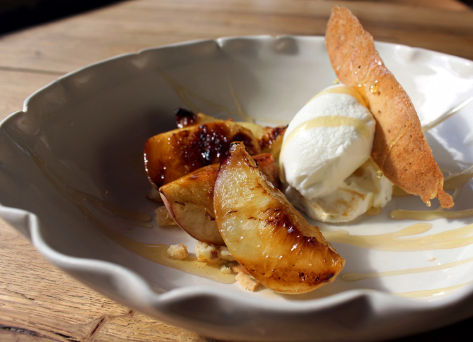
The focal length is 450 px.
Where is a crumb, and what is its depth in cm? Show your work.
Location: (212, 252)
Edges: (195, 249), (234, 258)
Span in the image = √((234 − 195)² + (258 − 249)²) = 40 px
Actual span ≈ 1.5 cm
Depth = focal length × actual span ÷ span in the image = 450 × 1.5 ÷ 40 = 16.9 cm
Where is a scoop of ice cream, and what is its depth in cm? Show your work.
Location: (333, 158)
Edges: (328, 87), (338, 220)
Span in the image = √((338 − 328)² + (220 − 87)²) = 133 px
Actual span ≈ 5.8 cm
Depth = focal length × actual span ÷ span in the image = 450 × 5.8 ÷ 133 = 19.6 cm
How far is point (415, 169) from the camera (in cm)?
18.2
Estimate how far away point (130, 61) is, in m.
0.226
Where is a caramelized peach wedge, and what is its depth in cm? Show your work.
Location: (268, 230)
Edges: (220, 166), (316, 287)
Span in the image = √((316 − 220)² + (287 − 166)²) = 154 px
Actual span ≈ 5.3 cm
Depth = focal length × actual span ÷ span in the image = 450 × 5.3 ÷ 154 = 15.5 cm
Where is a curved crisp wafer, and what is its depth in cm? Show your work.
Location: (385, 108)
Edges: (333, 8), (442, 206)
Span in the image = √((442 − 333)² + (206 − 8)²) = 226 px
Actual span ≈ 9.6 cm
Depth = focal length × actual span ÷ span in the image = 450 × 9.6 ÷ 226 = 19.1 cm
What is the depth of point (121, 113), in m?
0.219
